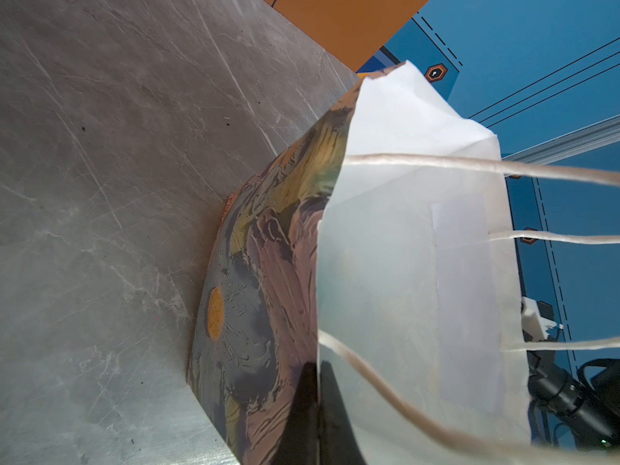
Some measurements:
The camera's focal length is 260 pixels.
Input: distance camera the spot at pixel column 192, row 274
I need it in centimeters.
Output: about 30.5 cm
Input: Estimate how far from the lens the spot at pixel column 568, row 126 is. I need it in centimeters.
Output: about 65.4 cm
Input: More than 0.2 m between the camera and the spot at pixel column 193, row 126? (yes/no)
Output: yes
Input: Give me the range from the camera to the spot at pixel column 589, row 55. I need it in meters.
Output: about 0.479 m
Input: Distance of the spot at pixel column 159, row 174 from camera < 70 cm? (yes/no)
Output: yes
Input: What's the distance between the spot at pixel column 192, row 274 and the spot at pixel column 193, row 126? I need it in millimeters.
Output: about 176 mm
